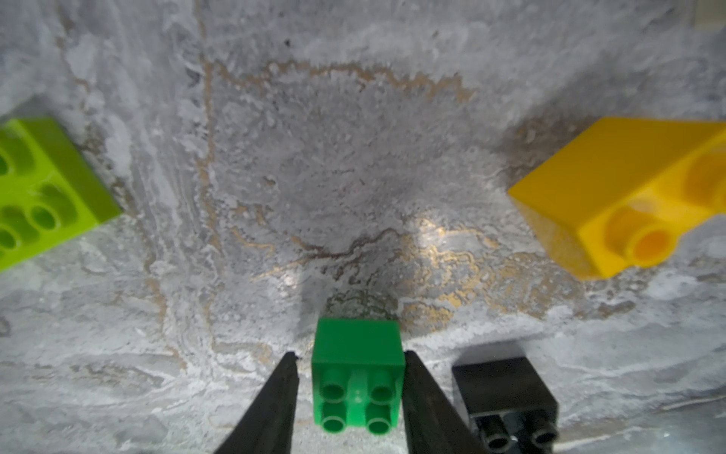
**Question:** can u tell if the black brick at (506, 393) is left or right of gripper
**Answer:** right

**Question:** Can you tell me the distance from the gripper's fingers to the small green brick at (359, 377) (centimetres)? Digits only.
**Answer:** 1.2

